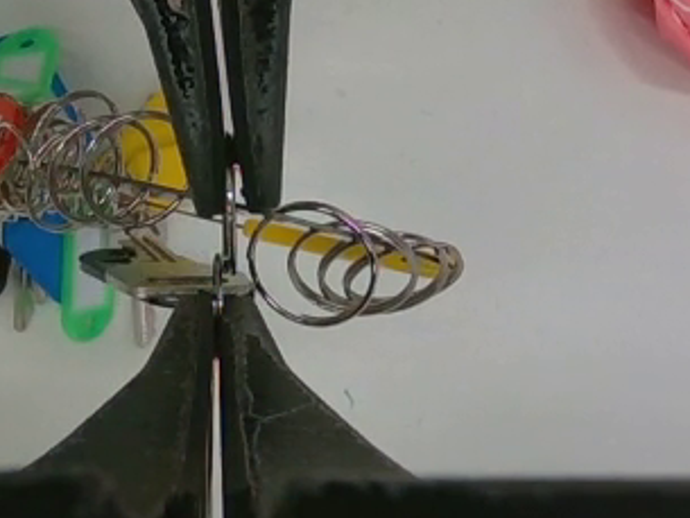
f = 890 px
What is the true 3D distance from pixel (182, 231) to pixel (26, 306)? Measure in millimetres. It's about 57 mm.
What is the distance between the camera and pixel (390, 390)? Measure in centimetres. About 38.0 cm from the camera.
